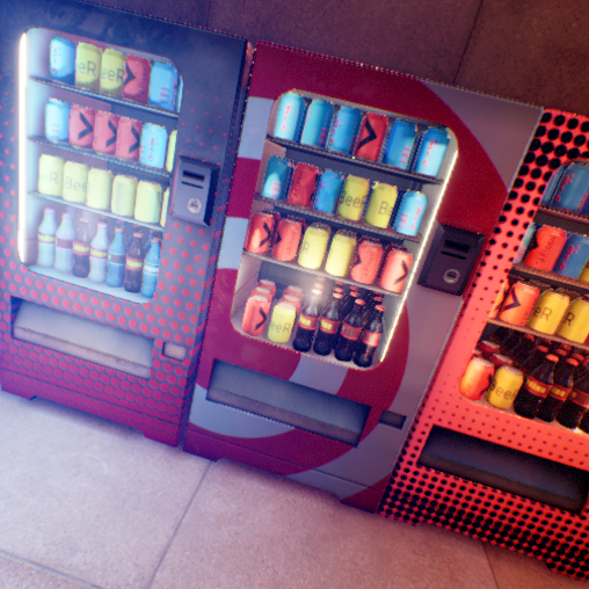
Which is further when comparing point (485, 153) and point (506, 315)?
point (506, 315)

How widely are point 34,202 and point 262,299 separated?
1318mm

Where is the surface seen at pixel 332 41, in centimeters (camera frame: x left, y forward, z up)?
(-22, 214, 146)

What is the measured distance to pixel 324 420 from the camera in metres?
1.91

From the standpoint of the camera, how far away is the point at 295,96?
162 cm

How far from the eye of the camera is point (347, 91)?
1.44m

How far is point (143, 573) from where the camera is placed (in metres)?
1.46

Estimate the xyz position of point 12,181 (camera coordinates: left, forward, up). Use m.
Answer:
(1.36, 1.78, 0.54)

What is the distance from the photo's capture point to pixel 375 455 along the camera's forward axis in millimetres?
1895

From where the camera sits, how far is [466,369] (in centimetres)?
183

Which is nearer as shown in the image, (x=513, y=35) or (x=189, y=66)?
(x=189, y=66)

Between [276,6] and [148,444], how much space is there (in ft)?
8.50

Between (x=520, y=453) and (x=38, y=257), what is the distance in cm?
277

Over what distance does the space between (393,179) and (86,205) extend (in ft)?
5.59

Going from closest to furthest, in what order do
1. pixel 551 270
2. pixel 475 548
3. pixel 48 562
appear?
pixel 48 562
pixel 551 270
pixel 475 548

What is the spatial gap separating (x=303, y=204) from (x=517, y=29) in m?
1.54

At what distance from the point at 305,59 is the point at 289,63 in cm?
6

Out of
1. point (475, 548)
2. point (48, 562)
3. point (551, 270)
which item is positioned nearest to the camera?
point (48, 562)

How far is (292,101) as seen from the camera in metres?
1.62

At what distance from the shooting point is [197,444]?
2055mm

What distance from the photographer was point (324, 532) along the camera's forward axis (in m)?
1.82

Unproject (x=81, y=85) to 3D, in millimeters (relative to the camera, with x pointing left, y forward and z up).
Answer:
(1004, 1747, 987)

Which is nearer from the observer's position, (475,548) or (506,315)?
(506,315)
